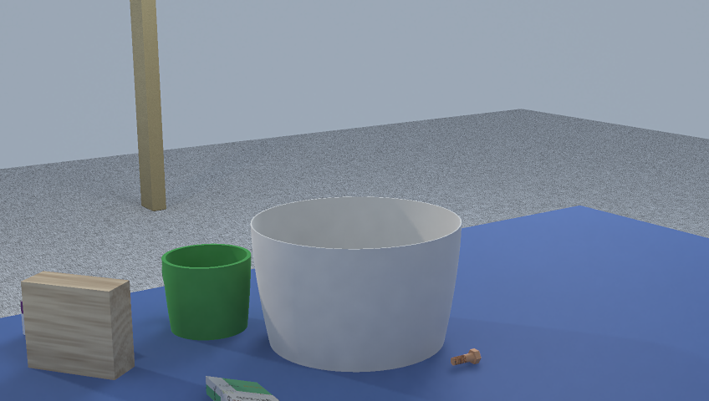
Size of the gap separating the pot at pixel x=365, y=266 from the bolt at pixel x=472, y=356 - 3 cm
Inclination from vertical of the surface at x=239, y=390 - 71°
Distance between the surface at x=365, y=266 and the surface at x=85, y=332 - 26 cm
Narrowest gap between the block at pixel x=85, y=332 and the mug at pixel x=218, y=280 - 7 cm
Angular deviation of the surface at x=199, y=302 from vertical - 5°
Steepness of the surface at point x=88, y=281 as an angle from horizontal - 0°
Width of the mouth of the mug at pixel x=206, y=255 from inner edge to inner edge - 8 cm
